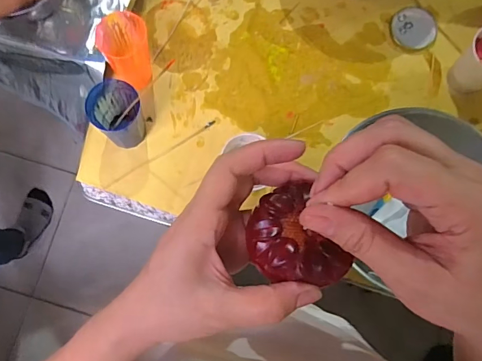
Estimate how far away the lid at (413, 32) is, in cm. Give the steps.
Endpoints: (389, 29), (437, 29)
True size ≈ 7.6 cm
Size in the image = 437 - 389 = 48 px
Focal length ≈ 410 px
Depth = focal length · true size / size in the image = 410 · 7.6 / 48 = 64.9 cm
